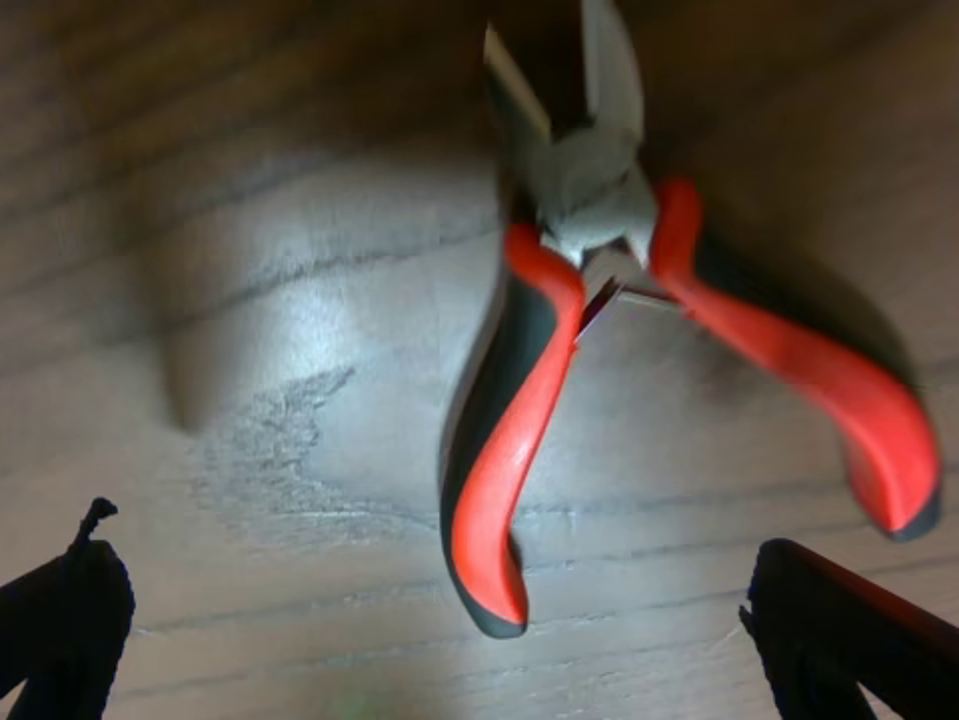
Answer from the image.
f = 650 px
Operator: Moving your eyes downward from the top of the picture, which do you hit first: the red-and-black cutting pliers located at column 580, row 177 or the red-and-black tool handle located at column 504, row 417?
Robot: the red-and-black cutting pliers
Operator: Compared with the red-and-black tool handle located at column 504, row 417, does the red-and-black cutting pliers located at column 580, row 177 have more room between it and the photo's bottom edge?
Robot: yes
